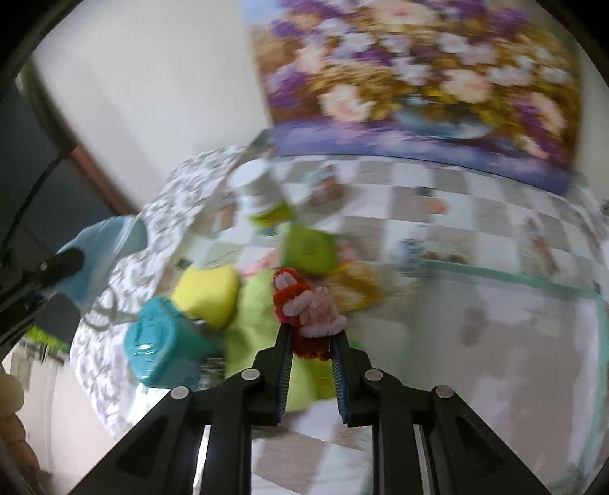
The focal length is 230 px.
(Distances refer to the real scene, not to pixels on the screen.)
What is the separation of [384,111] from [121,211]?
4.942 feet

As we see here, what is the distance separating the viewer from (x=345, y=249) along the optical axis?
0.263 m

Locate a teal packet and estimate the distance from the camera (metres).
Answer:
(160, 342), 0.174 metres

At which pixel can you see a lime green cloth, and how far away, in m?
(259, 304), 0.208 m

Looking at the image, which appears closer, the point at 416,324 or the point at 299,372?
the point at 299,372

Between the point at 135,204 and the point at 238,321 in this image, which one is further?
the point at 135,204

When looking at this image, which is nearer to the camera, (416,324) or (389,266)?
(416,324)

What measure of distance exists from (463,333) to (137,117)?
1.001 meters

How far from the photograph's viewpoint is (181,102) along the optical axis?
0.456 meters

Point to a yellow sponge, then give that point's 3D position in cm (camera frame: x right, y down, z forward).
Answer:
[207, 295], at (-11.7, 3.1, 25.1)

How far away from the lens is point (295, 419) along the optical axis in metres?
0.194

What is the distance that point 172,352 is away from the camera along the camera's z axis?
172 millimetres

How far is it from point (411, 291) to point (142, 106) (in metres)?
0.885

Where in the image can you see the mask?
(102, 248)

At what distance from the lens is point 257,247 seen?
0.319m

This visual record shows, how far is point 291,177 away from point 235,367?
1.032ft

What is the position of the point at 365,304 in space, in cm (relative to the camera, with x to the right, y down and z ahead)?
(5.7, 3.6, 22.8)

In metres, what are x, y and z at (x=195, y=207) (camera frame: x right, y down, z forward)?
(-0.230, -0.124, 0.425)

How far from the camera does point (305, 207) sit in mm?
337

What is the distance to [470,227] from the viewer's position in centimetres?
24.6

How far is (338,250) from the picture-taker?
10.24 inches
